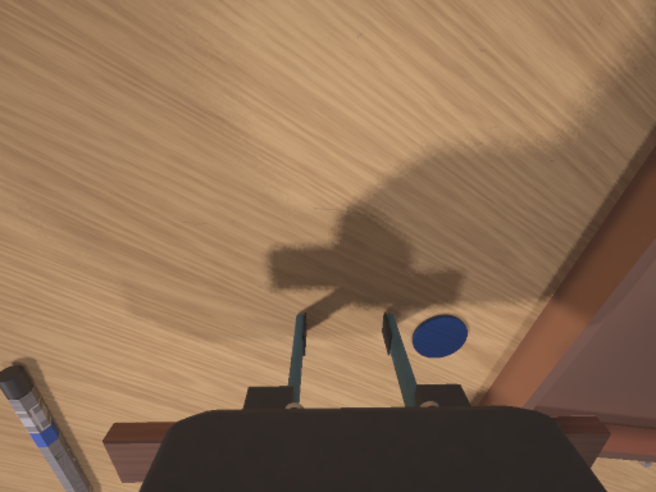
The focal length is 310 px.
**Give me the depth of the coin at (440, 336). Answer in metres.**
0.144 metres

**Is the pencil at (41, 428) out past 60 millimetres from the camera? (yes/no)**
Yes

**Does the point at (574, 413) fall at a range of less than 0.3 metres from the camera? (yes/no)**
Yes

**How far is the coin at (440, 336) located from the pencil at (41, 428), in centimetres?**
19.9 centimetres

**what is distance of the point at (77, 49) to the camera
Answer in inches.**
3.4 inches

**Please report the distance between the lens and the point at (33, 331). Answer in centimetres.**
13.3 centimetres

